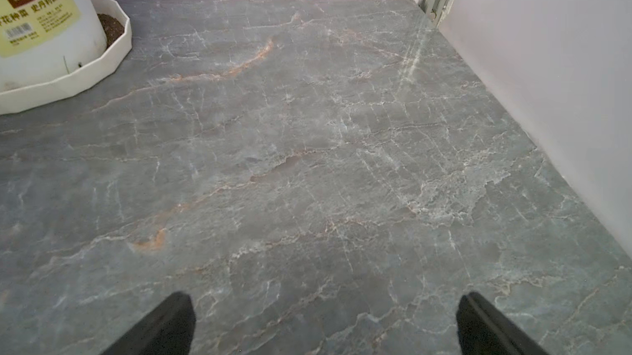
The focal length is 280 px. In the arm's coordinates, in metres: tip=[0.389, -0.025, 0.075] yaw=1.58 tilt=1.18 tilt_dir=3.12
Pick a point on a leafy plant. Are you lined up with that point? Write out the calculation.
Leafy plant: pixel (2, 8)
Where the gripper would land if lowered straight down: (313, 345)
Gap right in the picture ~ -0.214 m
Gap up in the picture ~ 0.158 m
Picture right, in the arm's axes = (cos(yaw), sin(yaw)) = (cos(1.58), sin(1.58)) = (-0.009, 1.000)
Picture up, in the arm's axes = (-sin(yaw), cos(yaw)) = (-1.000, -0.009)
Move = gap right * picture right + gap up * picture up = -0.214 * (-0.009, 1.000) + 0.158 * (-1.000, -0.009) = (-0.156, -0.215) m
Target = tip + move = (0.389, -0.025) + (-0.156, -0.215) = (0.233, -0.240) m
Length of the move = sqrt((-0.156)**2 + (-0.215)**2) = 0.266 m
Lined up (within 0.02 m)? 0.266 >= 0.02, so no
